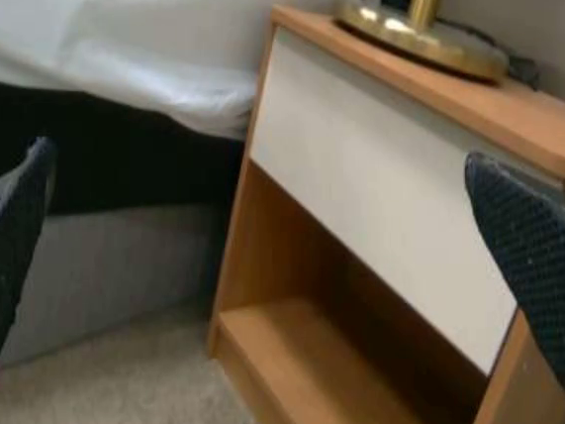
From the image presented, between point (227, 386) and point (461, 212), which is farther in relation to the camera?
point (227, 386)

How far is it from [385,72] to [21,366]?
503 millimetres

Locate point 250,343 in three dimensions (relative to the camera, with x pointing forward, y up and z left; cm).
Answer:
(66.1, -13.2, 4.5)

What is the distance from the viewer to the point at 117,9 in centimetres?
47.1

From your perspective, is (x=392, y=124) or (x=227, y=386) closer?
(x=392, y=124)

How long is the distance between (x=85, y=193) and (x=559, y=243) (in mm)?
542

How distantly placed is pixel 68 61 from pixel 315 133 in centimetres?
26.9

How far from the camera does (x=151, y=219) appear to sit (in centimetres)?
65.3

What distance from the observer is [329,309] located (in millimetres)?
799

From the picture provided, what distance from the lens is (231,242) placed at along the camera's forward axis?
65.9 centimetres

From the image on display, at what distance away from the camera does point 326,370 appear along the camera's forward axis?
689mm

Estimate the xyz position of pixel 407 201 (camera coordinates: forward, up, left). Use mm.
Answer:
(463, 8, -114)

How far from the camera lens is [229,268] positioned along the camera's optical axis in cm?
67.7

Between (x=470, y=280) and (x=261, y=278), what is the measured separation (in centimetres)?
35.7

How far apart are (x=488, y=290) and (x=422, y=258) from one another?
0.195 ft

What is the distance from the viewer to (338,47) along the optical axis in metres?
0.494

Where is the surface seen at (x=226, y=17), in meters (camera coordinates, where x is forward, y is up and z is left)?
(0.567, 0.175, 0.068)

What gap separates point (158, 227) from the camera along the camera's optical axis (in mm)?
666

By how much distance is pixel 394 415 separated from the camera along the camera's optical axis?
670 millimetres

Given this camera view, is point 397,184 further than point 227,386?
No

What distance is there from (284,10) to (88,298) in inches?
15.12
